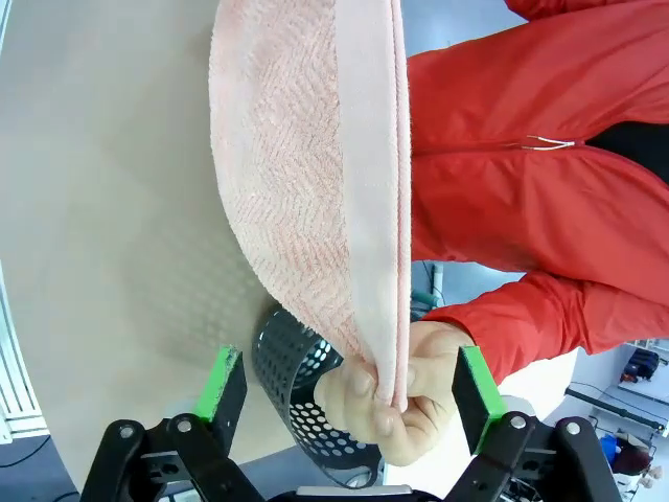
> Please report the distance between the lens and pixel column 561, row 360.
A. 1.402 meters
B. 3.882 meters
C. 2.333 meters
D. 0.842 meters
A
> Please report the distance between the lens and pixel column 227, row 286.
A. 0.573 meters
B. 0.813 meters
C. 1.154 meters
A
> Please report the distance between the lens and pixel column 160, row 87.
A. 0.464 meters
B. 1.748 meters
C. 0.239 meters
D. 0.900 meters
A
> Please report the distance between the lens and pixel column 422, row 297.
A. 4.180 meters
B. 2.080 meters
B
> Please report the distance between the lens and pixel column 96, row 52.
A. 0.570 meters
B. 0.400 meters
B
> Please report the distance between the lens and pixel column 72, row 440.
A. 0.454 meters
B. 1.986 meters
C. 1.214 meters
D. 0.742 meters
A
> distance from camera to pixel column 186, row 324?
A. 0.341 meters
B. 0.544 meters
B
